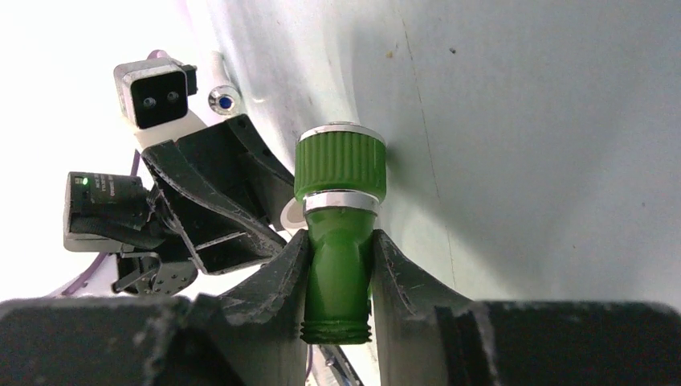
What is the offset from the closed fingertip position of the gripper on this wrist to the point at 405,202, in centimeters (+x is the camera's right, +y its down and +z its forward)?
(2.8, -1.4, 0.3)

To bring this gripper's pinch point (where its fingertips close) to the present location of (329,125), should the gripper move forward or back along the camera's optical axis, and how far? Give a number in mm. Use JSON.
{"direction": "back", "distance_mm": 20}

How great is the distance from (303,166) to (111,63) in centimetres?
69.3

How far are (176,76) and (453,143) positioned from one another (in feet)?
0.742

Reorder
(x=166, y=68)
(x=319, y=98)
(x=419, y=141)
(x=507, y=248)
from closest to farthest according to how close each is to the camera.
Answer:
1. (x=507, y=248)
2. (x=419, y=141)
3. (x=319, y=98)
4. (x=166, y=68)

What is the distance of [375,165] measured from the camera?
0.130 metres

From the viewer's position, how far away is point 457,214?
0.396 ft

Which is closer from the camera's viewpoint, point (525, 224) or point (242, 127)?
point (525, 224)

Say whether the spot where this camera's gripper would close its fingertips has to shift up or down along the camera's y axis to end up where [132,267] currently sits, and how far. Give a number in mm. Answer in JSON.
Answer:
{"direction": "down", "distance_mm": 56}

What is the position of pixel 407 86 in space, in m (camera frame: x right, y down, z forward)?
(0.022, -0.037, 0.121)

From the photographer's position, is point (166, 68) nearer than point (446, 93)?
No

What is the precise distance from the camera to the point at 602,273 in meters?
0.079

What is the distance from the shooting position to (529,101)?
8.0 centimetres

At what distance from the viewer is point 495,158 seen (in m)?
0.096

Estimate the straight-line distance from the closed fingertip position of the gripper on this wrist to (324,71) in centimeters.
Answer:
8.7

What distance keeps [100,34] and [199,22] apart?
0.220 m

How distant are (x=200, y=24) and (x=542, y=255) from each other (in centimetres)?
59.8

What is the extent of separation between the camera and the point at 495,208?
103mm

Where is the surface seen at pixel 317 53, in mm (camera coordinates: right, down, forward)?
(-13, -72, 178)

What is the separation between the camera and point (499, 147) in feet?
0.307

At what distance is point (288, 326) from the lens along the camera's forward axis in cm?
8.1

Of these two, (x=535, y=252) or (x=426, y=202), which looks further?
(x=426, y=202)

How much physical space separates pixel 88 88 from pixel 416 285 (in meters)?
0.766

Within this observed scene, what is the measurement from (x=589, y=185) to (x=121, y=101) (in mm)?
284

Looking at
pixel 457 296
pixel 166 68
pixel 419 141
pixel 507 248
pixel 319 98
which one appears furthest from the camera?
pixel 166 68

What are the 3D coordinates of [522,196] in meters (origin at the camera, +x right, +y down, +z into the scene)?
(0.048, 0.001, 0.092)

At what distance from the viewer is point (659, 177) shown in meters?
0.062
